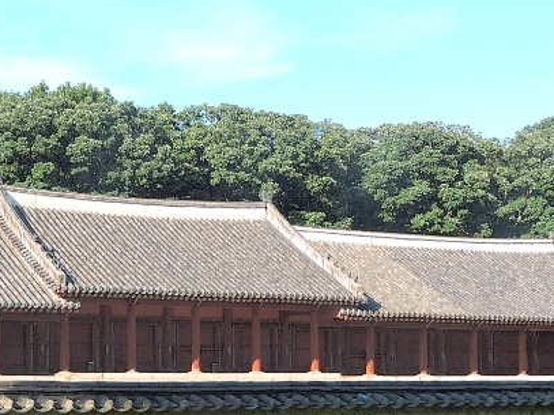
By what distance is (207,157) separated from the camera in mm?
52643

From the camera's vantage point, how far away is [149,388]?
1577cm

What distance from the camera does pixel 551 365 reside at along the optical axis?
35.2m

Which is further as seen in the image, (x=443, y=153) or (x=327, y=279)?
(x=443, y=153)

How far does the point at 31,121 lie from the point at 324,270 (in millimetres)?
21117

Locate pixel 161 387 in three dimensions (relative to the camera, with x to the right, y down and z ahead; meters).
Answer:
(-1.49, 2.33, 15.85)

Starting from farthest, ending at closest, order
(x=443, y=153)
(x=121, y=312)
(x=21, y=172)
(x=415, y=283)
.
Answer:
(x=443, y=153)
(x=21, y=172)
(x=415, y=283)
(x=121, y=312)

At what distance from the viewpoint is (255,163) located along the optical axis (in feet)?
175

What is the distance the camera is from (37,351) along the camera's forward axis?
88.3ft

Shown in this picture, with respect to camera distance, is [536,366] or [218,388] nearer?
[218,388]

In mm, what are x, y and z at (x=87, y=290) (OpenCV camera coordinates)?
(-4063, 1785, 26272)

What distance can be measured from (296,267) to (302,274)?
0.40 metres

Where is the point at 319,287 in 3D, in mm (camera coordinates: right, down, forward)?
(996, 1930, 29878)

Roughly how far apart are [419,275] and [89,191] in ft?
63.5

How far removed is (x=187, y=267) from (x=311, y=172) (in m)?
26.7

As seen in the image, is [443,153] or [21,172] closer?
[21,172]

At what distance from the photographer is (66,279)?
26099mm

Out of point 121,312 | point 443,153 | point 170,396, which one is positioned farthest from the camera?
point 443,153

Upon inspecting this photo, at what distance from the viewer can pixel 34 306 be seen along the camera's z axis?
25454mm

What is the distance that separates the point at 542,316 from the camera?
33468 millimetres

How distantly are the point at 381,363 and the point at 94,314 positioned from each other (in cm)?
836

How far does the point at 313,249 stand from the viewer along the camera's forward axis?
103 ft

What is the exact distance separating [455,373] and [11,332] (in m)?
12.7
